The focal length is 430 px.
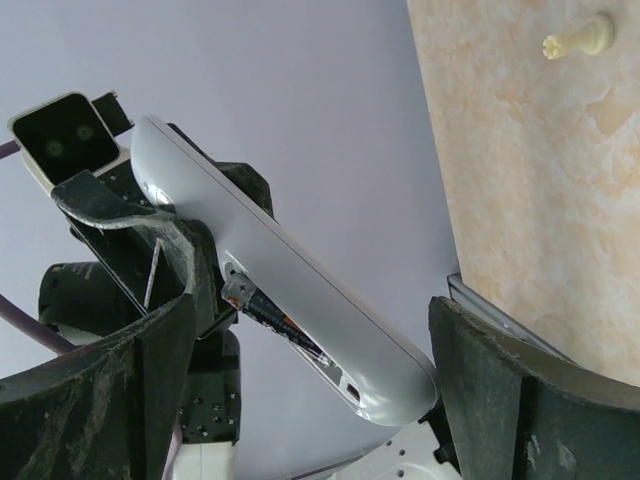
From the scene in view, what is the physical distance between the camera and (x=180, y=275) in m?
0.173

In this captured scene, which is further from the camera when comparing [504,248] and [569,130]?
[504,248]

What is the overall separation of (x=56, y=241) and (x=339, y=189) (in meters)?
0.426

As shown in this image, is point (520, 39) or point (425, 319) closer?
point (520, 39)

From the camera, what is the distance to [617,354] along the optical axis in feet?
1.176

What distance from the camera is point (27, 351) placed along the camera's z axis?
2.179 feet

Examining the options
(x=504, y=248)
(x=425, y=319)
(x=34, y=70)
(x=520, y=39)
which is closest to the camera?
(x=520, y=39)

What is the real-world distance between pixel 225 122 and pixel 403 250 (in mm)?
338

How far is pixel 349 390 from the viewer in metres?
0.130

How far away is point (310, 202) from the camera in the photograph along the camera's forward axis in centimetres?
66.4

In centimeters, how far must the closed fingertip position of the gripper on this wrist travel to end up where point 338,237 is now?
53.5

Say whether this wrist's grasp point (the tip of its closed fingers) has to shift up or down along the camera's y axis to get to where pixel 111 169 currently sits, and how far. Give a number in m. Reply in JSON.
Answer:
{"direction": "up", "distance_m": 0.059}

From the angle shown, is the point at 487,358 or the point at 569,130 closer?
the point at 487,358

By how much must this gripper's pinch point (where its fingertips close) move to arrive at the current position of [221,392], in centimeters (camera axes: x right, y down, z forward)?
(-6.6, 8.5, 15.3)

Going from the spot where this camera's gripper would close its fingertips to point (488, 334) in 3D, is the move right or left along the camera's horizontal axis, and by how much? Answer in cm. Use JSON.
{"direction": "right", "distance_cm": 4.4}

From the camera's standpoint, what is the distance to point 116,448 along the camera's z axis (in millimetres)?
89

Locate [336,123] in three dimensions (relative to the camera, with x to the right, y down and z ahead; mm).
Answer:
(25, -172, 641)

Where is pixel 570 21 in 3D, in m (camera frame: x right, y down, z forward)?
(0.179, -0.156, 0.306)

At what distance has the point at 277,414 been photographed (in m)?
0.736

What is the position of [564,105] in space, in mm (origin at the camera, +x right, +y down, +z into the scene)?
(193, -106, 338)

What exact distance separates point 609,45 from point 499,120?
0.157 meters

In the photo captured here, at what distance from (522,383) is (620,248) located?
1.010 feet

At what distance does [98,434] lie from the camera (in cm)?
8.2

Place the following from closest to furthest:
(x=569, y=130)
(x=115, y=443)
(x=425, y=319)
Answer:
(x=115, y=443) → (x=569, y=130) → (x=425, y=319)

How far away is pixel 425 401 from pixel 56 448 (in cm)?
8.7

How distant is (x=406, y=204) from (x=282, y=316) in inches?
22.62

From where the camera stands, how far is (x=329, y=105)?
634 mm
